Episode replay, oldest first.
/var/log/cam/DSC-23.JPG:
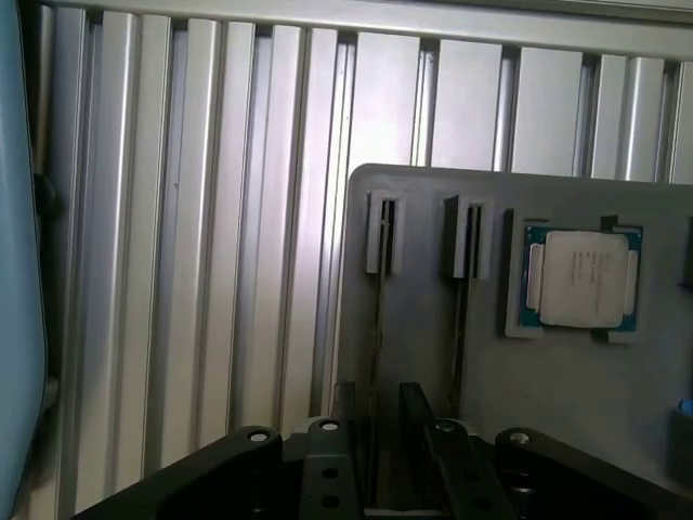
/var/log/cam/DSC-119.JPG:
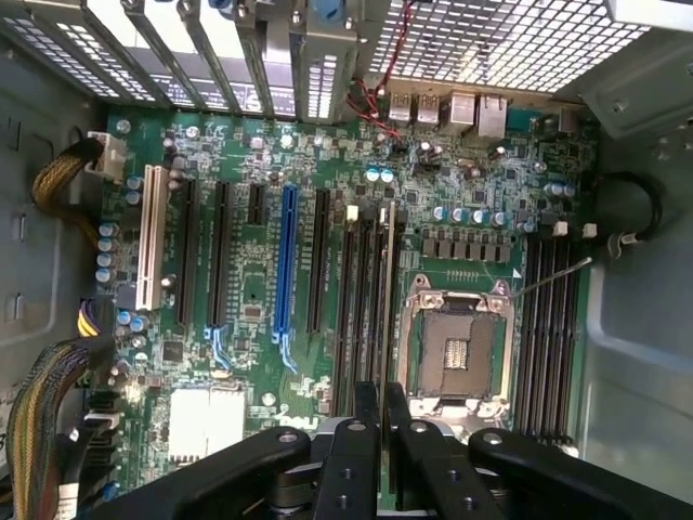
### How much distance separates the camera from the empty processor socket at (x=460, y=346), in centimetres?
~28.2 cm.

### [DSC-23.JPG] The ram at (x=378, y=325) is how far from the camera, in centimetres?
~19.6 cm.

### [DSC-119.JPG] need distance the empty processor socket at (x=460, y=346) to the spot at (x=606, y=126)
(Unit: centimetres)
~15.7 cm.

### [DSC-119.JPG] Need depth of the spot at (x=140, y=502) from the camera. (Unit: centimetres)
~7.4 cm.

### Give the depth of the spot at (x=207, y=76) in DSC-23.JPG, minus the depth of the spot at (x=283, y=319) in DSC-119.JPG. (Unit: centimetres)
-6.3 cm.

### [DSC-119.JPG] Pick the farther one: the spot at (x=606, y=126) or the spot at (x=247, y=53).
The spot at (x=606, y=126).

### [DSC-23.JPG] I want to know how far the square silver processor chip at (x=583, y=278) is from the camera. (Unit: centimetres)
~18.7 cm.

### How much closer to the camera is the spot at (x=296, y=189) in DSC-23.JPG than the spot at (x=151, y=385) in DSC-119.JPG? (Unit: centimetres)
5.8 cm.

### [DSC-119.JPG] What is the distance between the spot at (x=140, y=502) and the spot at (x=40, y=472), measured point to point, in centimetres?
~15.8 cm.

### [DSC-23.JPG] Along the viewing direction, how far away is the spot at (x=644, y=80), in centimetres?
~20.7 cm.

